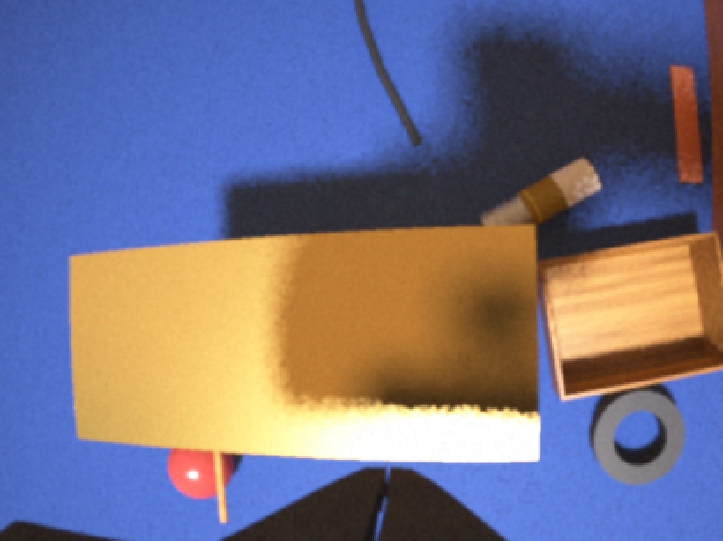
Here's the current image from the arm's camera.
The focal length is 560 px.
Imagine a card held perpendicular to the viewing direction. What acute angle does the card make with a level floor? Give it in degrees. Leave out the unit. 14
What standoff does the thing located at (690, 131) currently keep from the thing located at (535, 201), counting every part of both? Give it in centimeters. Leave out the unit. 5.3
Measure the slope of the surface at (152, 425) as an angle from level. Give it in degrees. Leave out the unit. 0
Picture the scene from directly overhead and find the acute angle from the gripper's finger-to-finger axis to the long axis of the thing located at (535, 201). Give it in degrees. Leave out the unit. 30
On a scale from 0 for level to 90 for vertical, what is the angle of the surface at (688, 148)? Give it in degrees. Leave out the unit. 1
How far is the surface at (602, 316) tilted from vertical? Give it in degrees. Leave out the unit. 90
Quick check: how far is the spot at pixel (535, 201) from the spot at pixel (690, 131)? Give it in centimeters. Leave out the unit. 11.3
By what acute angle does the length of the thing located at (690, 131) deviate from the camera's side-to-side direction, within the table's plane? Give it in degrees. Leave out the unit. 89
